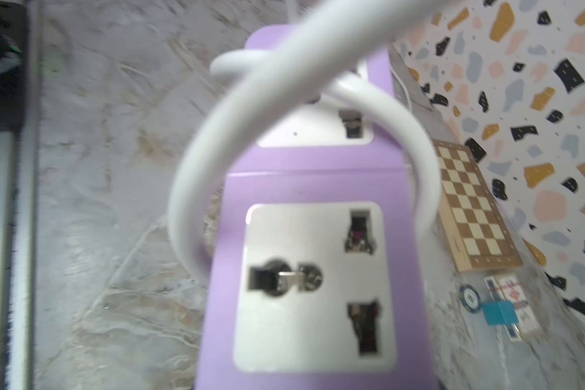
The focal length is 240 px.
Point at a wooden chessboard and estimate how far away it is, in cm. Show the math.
Pixel: (481, 244)
Endpoints: (448, 142), (490, 268)
Size in pixels = √((490 − 448)² + (268 − 142)²) = 133 px
Physical size ≈ 23.8 cm
Distance = focal length × physical size ÷ size in pixels = 240 × 23.8 ÷ 133 = 42.9 cm
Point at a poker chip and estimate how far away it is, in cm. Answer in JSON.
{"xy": [469, 296], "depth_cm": 37.7}
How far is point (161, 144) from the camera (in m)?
0.319
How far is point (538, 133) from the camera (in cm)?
46.7
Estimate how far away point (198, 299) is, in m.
0.256
